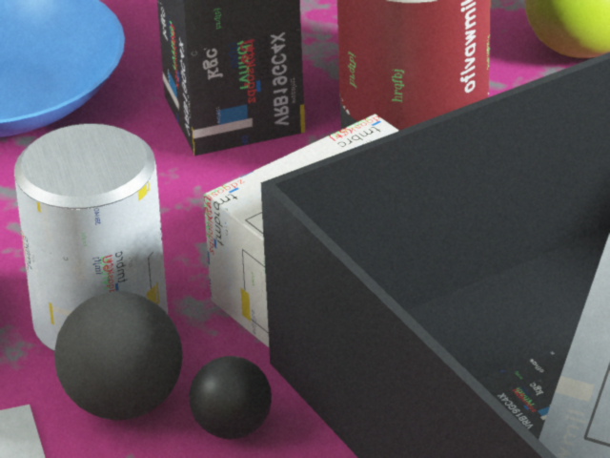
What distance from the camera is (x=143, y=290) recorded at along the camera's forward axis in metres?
1.32

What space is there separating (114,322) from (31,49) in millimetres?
365

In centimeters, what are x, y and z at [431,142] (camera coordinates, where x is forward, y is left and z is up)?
(130.5, -6.6, 4.5)

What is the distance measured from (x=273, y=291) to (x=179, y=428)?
0.284 ft

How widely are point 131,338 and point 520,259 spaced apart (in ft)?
0.82

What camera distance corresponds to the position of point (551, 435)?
3.986 feet

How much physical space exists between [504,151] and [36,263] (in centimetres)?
25.8

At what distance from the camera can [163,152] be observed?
1496 mm

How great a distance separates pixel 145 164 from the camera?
129.6 centimetres

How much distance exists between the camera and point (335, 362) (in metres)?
1.26

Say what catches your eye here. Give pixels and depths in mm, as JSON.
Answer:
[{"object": "can", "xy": [88, 221], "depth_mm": 1279}]

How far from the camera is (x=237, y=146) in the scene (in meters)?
1.50

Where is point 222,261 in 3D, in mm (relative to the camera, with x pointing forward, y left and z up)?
(1349, 45, -18)

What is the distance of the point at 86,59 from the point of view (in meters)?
1.56

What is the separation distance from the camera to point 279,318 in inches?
51.22

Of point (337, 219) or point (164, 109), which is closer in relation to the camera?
point (337, 219)

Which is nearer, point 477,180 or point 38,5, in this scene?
point 477,180
